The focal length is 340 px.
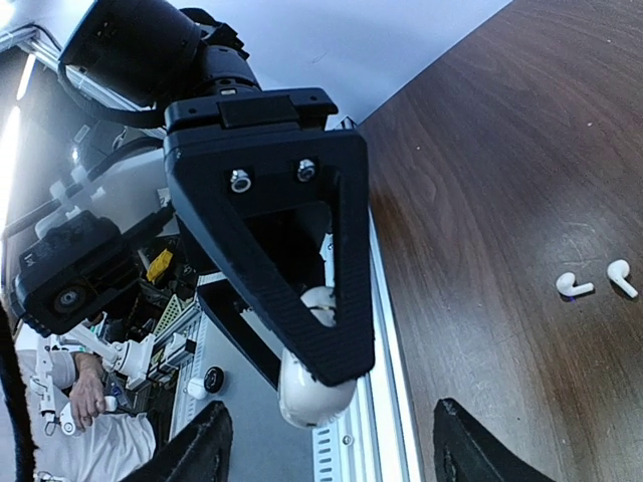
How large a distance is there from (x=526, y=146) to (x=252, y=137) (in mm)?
333

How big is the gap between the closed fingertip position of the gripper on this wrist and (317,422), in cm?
0.4

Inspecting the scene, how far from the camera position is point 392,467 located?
0.256 meters

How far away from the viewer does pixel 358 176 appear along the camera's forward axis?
11.1 centimetres

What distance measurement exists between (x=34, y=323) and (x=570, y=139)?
430 mm

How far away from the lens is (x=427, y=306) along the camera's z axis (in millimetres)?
328

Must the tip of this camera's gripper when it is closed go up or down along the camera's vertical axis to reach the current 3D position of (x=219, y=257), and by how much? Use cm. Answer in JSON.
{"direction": "up", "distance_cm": 4.9}

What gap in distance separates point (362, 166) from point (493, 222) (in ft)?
0.837

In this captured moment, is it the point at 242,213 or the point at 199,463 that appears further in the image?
the point at 242,213

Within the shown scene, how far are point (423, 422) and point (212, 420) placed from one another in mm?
245

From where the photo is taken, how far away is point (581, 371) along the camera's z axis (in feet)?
0.610

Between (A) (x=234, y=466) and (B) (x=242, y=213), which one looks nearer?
(B) (x=242, y=213)

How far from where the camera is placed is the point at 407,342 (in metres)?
0.323

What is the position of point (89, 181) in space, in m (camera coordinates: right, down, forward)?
(-0.096, -0.023, 0.114)

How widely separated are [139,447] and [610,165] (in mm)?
1107

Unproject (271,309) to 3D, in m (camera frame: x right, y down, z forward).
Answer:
(-0.014, 0.019, 0.087)

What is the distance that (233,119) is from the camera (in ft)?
0.354

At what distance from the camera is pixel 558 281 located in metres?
0.227

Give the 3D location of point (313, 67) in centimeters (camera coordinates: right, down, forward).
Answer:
(-2.5, -34.1, 62.2)

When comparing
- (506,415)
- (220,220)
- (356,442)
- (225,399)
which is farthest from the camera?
(225,399)

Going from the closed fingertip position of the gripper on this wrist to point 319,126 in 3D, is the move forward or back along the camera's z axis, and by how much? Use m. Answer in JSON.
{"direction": "forward", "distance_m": 0.034}

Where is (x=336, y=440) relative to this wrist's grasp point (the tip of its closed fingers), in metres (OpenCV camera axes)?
(0.009, 0.157, 0.224)

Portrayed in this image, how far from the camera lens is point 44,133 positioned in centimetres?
63.0

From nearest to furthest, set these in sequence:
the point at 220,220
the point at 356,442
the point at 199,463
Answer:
1. the point at 199,463
2. the point at 220,220
3. the point at 356,442

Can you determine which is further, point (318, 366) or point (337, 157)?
point (337, 157)

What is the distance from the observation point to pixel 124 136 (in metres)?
0.760

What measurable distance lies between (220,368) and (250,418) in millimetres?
164
